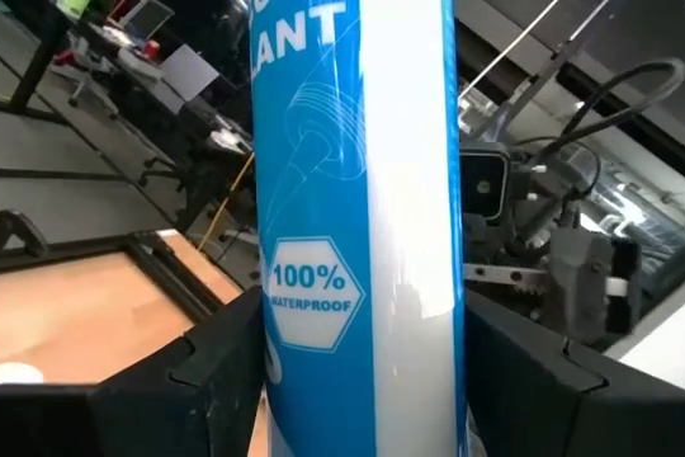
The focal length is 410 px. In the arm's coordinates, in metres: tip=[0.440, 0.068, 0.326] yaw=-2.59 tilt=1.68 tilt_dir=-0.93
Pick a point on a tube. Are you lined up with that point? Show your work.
Tube: pixel (359, 191)
Where the gripper would land, going straight down: below the picture
Gap right in the picture ≈ -0.022 m
Gap up in the picture ≈ -0.025 m (measured parallel to the ground, though from here the point appears above the landing spot)
Picture right, in the arm's axes = (cos(yaw), sin(yaw)) = (cos(-2.59), sin(-2.59)) = (-0.852, -0.524)
Picture up, in the arm's axes = (-sin(yaw), cos(yaw)) = (0.524, -0.852)
Move = gap right × picture right + gap up × picture up = -0.022 × (-0.852, -0.524) + (-0.025) × (0.524, -0.852) = (0.006, 0.033) m
Target = tip + move = (0.440, 0.068) + (0.006, 0.033) = (0.446, 0.101) m
Length of the move = √(0.006² + 0.033²) = 0.034 m
Lined up (within 0.02 m)? 0.034 ≥ 0.02, so no
